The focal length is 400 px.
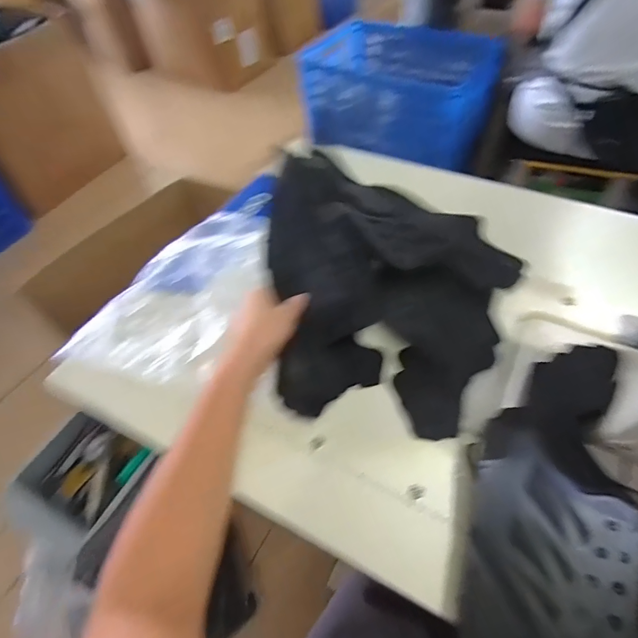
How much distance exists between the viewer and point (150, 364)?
45.5 cm

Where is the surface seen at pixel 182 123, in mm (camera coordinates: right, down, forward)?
(-760, -1088, 2317)

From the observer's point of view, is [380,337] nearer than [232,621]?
Yes

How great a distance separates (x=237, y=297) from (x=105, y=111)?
229.4 centimetres

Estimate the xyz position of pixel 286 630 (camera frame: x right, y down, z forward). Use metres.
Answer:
(-0.077, 0.740, 0.942)

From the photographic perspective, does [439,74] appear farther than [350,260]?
Yes

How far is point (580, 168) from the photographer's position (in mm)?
1095

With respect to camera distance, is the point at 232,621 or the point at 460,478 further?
the point at 232,621

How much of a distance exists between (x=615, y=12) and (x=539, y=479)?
3.317ft

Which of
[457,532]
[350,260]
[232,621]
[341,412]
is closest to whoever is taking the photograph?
[457,532]

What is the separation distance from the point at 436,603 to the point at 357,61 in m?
1.80

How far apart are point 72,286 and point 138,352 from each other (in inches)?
24.56

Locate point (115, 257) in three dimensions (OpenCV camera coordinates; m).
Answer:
(-0.489, -0.148, 1.000)

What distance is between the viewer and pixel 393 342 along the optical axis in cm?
44.1

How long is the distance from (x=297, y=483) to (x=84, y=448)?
28.6cm

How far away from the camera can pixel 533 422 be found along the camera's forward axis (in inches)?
13.51

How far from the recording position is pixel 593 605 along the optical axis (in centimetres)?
26.7

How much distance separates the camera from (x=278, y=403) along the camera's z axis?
0.41 meters

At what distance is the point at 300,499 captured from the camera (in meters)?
0.35

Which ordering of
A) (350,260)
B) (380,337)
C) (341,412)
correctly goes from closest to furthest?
(341,412) < (380,337) < (350,260)

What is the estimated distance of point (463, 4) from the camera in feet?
4.65

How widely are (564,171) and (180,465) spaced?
4.245 ft

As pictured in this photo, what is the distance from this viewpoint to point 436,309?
44.3cm
